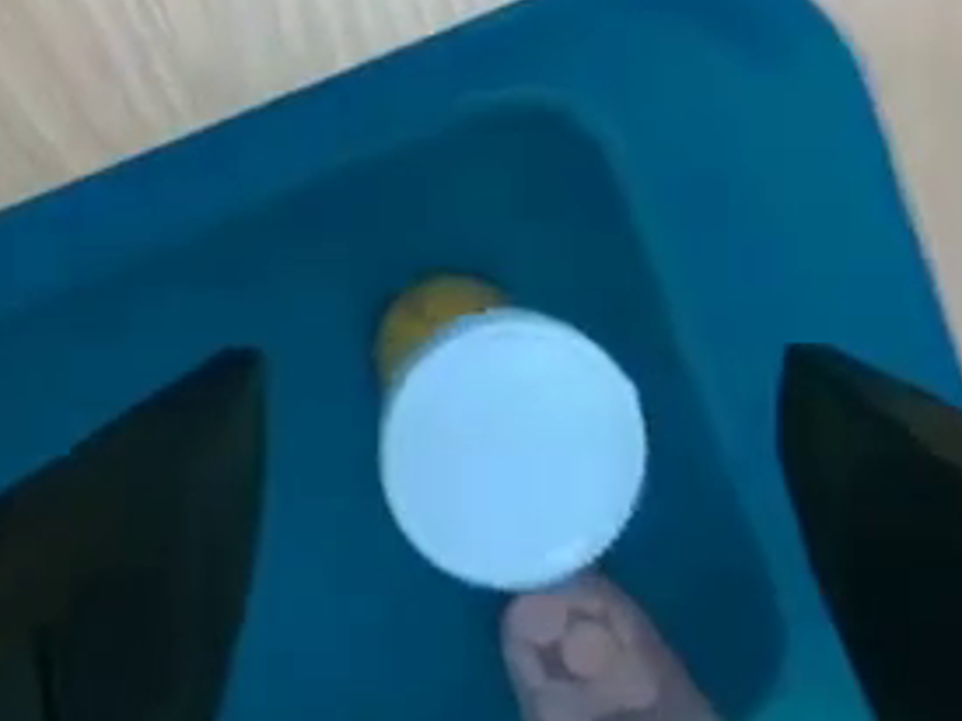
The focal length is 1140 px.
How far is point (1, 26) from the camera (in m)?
0.17
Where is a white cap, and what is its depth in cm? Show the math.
Location: (512, 411)
Edges: (415, 354), (608, 547)
Apparent span = √((608 - 415)² + (547 - 354)²) = 273 px
Actual span ≈ 2.7 cm
Depth = focal length × actual span / apparent span = 1140 × 2.7 / 273 = 11.3 cm
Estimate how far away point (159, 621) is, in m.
0.07
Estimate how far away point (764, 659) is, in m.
0.18
